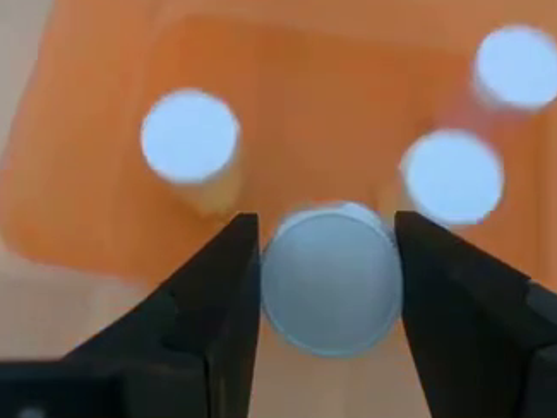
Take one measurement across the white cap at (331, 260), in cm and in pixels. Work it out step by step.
Physical span ≈ 2.6 cm
Edges: (331, 206), (331, 355)
Span in the image = 355 - 206 = 149 px
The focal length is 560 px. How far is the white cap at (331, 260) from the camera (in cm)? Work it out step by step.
Distance from the camera = focal length * physical span / span in the image = 560 * 2.6 / 149 = 9.8 cm
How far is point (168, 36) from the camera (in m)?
0.238
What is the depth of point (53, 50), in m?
0.235
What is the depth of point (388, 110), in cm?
22.8
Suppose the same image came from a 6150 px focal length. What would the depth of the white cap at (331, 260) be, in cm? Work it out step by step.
Distance from the camera = focal length * physical span / span in the image = 6150 * 2.6 / 149 = 107.3 cm
